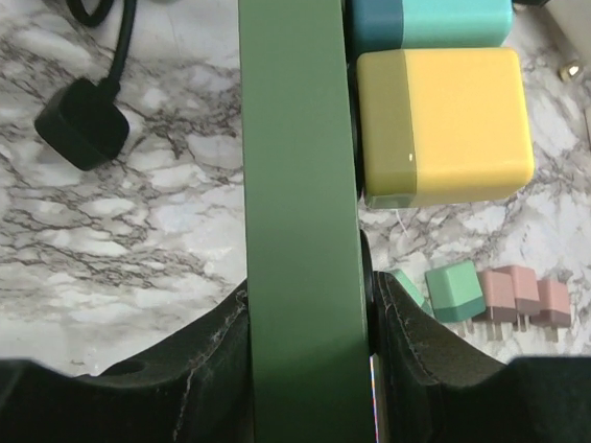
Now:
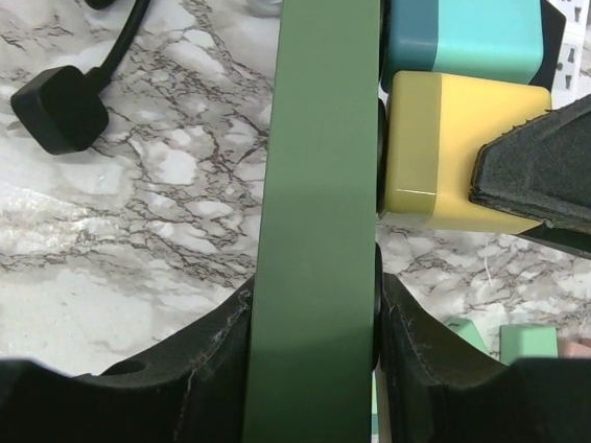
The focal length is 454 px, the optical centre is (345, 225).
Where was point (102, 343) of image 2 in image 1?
hidden
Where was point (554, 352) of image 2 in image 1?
[477, 286]
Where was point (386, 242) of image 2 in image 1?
hidden
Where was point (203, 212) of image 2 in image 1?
[100, 212]
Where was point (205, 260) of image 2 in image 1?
[115, 264]
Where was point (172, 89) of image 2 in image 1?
[33, 81]
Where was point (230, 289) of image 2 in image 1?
[151, 290]
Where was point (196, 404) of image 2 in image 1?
on the gripper
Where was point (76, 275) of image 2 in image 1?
out of view
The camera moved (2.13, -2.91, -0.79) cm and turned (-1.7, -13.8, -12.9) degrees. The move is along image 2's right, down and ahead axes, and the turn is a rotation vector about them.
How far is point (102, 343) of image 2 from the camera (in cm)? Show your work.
Match in image 1: hidden, so can't triangulate
Depth ≈ 24.6 cm
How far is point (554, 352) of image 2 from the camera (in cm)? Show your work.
Match in image 1: (477, 286)
Lens distortion: small
With the camera's turn undone = (477, 286) rotated by (1.7, 13.8, 12.9) degrees = (587, 322)
Shift in x = 587 − 554 = 33 px
Pixels from centre = 587 − 345 = 242 px
Depth = (focal length × move right − pixels from centre × move ahead) / shift = (454 × 2.13 − 242 × (-0.79)) / 33 = (967.02 − (-191.18)) / 33 = 1158.2 / 33 = 35.1 cm
